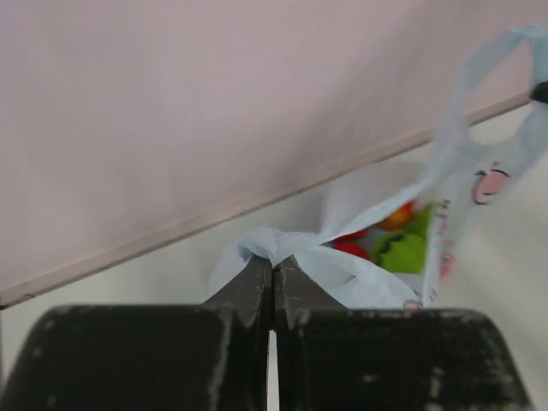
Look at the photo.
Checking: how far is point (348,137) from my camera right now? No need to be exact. roughly 56 cm
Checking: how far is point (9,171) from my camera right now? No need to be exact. roughly 33 cm
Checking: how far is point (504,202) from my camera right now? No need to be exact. roughly 59 cm
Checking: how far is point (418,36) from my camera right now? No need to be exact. roughly 44 cm
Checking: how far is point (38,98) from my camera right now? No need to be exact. roughly 29 cm
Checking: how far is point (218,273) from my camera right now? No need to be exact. roughly 50 cm
